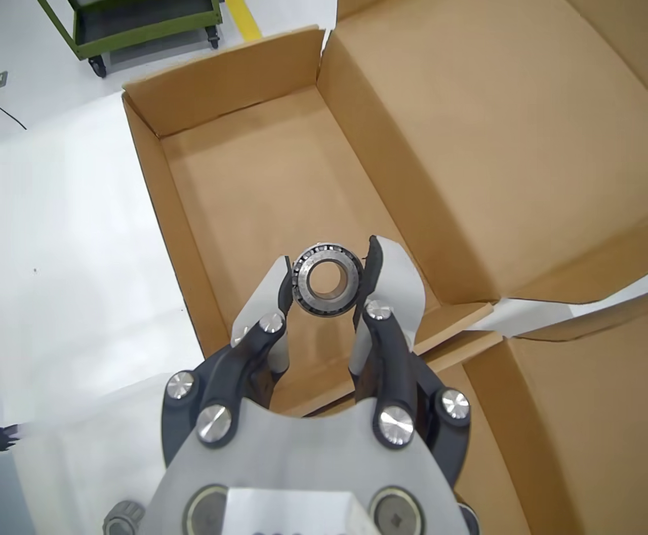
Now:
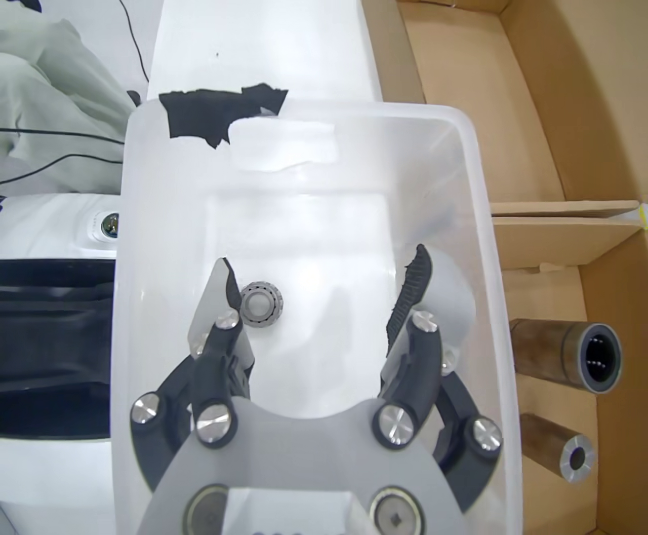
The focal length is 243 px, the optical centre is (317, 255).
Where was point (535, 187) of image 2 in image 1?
hidden
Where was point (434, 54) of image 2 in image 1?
[247, 177]
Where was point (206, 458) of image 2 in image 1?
on the gripper
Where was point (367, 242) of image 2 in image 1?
hidden
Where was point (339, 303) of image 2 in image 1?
hidden
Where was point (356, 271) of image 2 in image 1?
hidden
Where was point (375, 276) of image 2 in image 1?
hidden
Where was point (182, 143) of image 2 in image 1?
out of view
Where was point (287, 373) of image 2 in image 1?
out of view
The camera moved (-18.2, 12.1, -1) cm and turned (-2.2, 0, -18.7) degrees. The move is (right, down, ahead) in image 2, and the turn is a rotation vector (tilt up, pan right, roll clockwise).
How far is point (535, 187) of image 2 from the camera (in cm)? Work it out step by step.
Same point in image 1: hidden, so can't triangulate
Depth ~ 24.9 cm
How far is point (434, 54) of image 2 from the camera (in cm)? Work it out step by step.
Same point in image 1: (247, 177)
Lens distortion: too large to triangulate
Depth ~ 26.9 cm
